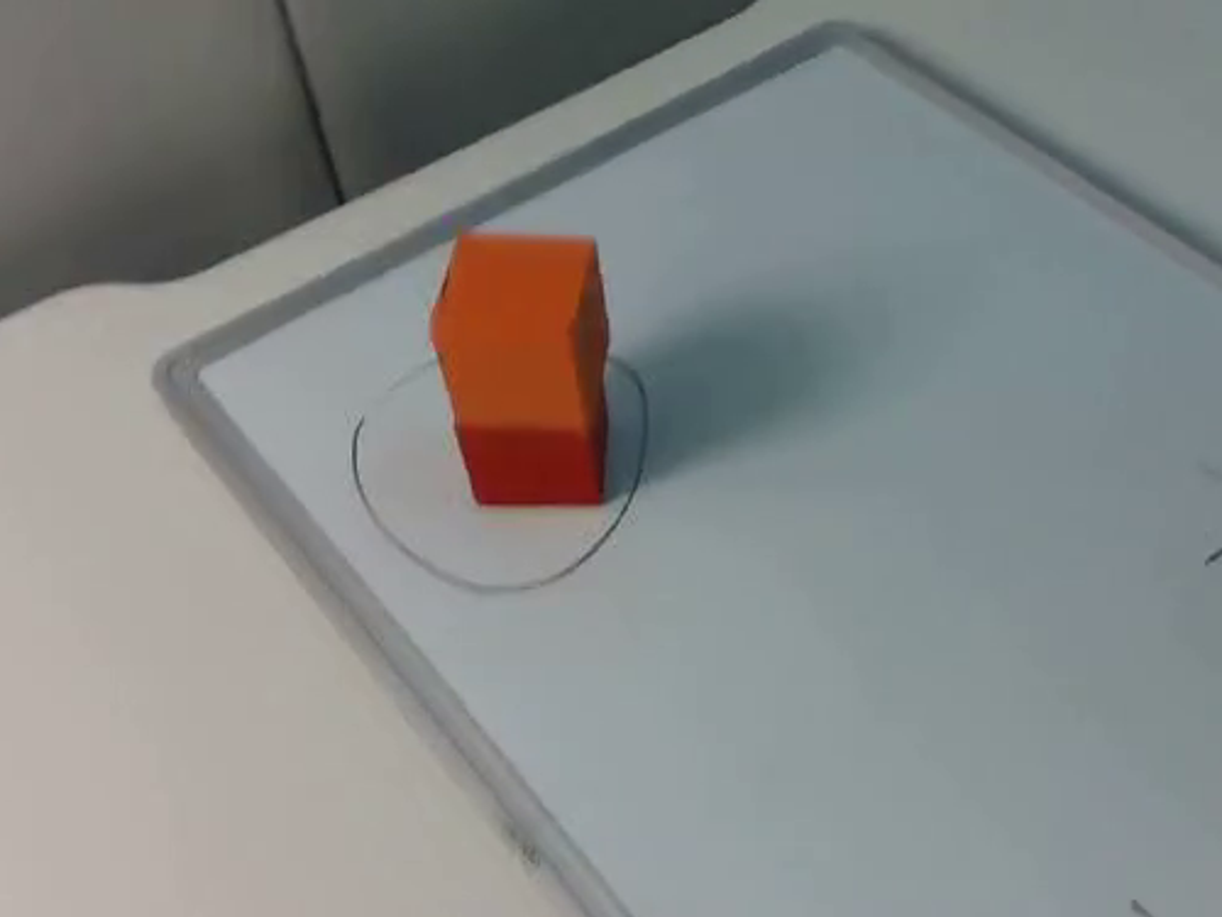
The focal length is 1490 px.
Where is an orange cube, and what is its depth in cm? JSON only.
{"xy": [516, 311], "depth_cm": 50.0}
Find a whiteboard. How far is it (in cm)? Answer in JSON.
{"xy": [964, 690], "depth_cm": 51.3}
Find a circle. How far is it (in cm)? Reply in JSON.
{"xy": [475, 548], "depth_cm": 56.9}
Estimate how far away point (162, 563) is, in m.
0.585
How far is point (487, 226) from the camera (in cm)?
68.7
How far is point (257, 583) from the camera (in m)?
0.575
